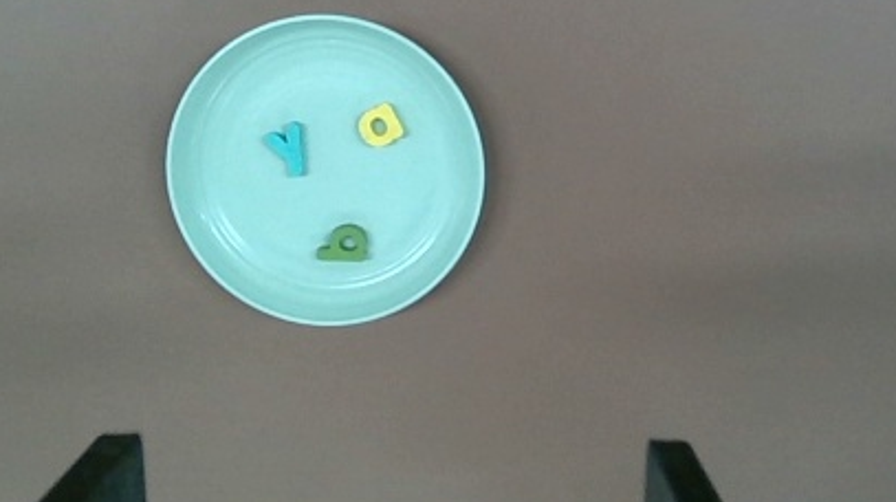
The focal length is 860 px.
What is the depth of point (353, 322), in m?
0.552
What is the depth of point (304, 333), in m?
0.579
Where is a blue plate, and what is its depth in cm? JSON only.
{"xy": [329, 221], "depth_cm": 55.8}
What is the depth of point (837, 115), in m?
0.543
